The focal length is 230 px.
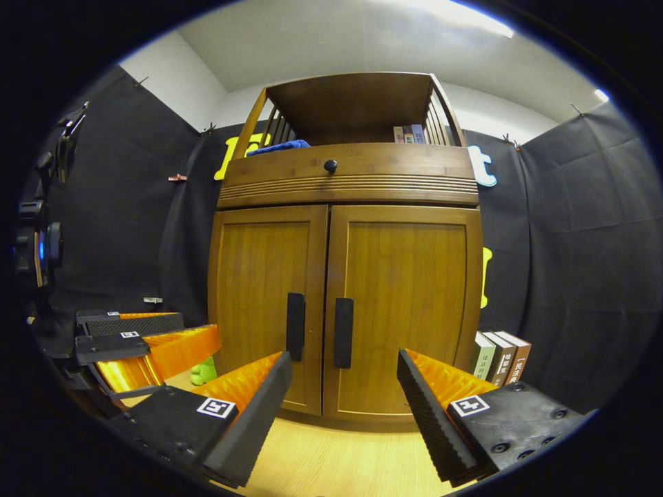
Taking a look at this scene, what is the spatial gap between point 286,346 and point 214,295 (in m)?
0.219

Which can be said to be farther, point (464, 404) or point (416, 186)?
point (416, 186)

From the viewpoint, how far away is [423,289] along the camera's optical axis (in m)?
0.351

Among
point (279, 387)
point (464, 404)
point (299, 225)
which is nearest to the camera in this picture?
point (464, 404)

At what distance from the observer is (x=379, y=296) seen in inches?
14.56

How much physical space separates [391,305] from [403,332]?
0.202 feet

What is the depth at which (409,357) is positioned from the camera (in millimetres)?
125

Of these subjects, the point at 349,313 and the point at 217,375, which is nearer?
the point at 349,313

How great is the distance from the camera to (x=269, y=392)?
0.309 ft

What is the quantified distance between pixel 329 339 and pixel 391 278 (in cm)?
17.3

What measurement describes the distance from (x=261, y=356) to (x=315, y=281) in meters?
0.230

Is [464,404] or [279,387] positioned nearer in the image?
[464,404]

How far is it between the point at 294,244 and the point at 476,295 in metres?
0.355

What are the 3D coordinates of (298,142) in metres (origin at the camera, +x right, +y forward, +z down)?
(-0.086, 0.502, -0.307)

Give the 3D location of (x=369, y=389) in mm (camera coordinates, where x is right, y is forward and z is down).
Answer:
(72, 350, 316)

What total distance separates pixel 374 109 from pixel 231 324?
919 millimetres

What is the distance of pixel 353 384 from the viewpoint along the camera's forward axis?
0.359 metres

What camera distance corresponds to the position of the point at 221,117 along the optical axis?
113.5 centimetres

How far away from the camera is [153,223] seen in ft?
2.725

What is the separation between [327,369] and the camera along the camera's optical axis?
37.4 centimetres

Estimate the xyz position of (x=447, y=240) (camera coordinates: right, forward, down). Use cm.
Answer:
(20.3, 35.0, -1.7)

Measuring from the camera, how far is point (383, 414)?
332 millimetres

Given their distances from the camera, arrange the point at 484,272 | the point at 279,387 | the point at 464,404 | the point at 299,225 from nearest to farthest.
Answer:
the point at 464,404
the point at 279,387
the point at 299,225
the point at 484,272
